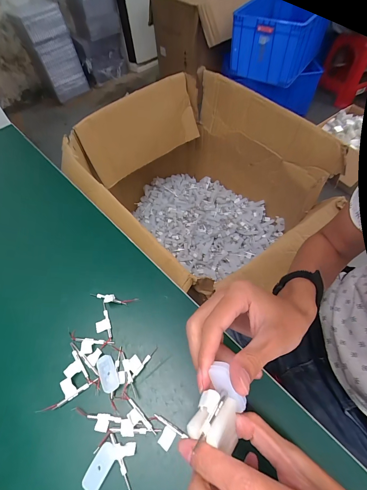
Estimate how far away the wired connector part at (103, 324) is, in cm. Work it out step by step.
Edge pixels: (103, 302), (107, 341)
Real span ≈ 5.5 cm
Span in the image = √((107 − 103)² + (341 − 302)²) = 39 px
Focal length ≈ 250 px
Depth = focal length × real span ÷ span in the image = 250 × 5.5 ÷ 39 = 35.3 cm
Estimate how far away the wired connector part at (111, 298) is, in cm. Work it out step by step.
Edge pixels: (92, 296), (137, 298)
Real span ≈ 6.6 cm
Span in the image = √((137 − 92)² + (298 − 296)²) = 45 px
Depth = focal length × real span ÷ span in the image = 250 × 6.6 ÷ 45 = 36.7 cm
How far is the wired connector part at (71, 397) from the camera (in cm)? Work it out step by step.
Edge pixels: (36, 412), (98, 379)
Real span ≈ 8.6 cm
Span in the image = √((98 − 36)² + (412 − 379)²) = 70 px
Depth = focal length × real span ÷ span in the image = 250 × 8.6 ÷ 70 = 30.7 cm
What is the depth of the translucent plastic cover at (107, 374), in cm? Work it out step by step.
Edge pixels: (102, 355), (112, 393)
Real span ≈ 4.9 cm
Span in the image = √((112 − 102)² + (393 − 355)²) = 39 px
Depth = focal length × real span ÷ span in the image = 250 × 4.9 ÷ 39 = 31.4 cm
